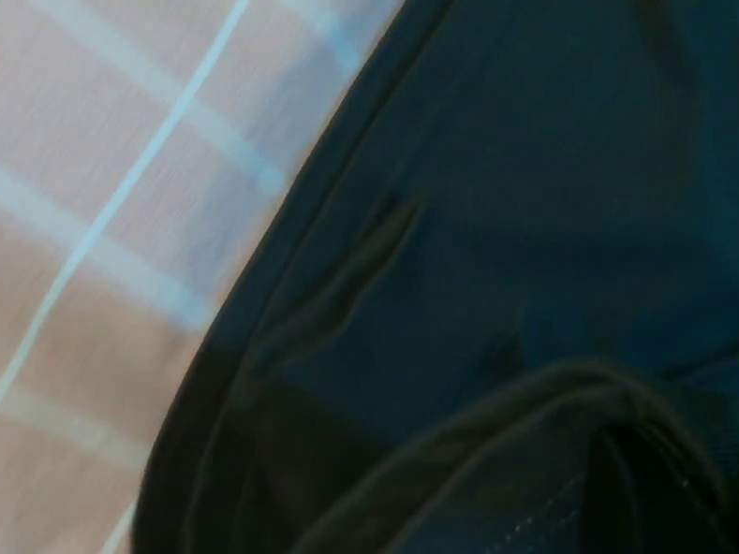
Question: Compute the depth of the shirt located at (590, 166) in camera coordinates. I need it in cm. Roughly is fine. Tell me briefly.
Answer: Roughly 28 cm from the viewpoint.

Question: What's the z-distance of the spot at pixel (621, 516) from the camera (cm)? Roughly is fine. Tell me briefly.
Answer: The camera is 10 cm from the spot at pixel (621, 516).

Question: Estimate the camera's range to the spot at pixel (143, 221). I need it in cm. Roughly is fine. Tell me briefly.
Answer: Roughly 21 cm from the viewpoint.

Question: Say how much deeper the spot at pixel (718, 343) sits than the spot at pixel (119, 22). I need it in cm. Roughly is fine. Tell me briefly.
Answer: Looks like 11 cm.

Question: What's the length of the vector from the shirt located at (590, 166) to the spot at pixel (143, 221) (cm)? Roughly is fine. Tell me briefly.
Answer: That's roughly 15 cm.

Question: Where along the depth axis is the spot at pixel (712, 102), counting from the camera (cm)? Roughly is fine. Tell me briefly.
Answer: About 30 cm from the camera.

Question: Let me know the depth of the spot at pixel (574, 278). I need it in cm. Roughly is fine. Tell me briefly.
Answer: 28 cm, roughly.

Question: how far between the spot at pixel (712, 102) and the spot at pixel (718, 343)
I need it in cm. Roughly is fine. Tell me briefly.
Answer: Somewhere around 9 cm.

